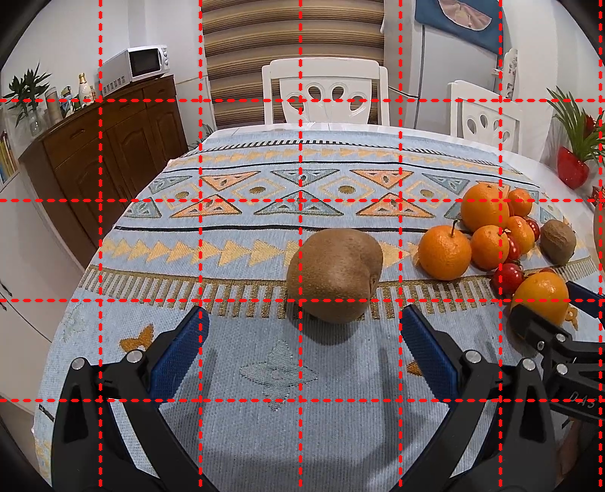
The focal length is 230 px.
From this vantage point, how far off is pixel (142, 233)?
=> 21.5 cm
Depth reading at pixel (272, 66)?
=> 52.5 cm
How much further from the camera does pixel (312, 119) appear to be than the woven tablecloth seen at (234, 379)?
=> 49.3 cm
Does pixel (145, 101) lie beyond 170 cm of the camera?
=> nope
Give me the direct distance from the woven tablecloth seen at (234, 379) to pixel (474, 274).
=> 20.8 cm
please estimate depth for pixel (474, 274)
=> 16.6 cm
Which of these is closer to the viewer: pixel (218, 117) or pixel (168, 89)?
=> pixel (168, 89)
